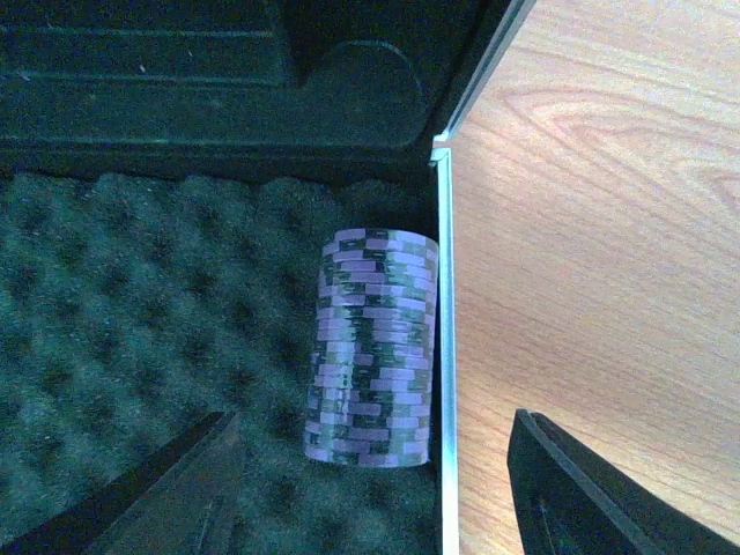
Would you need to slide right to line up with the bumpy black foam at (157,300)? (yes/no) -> no
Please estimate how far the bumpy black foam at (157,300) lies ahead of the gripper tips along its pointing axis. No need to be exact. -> 73 mm
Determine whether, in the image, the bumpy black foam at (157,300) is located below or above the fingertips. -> above
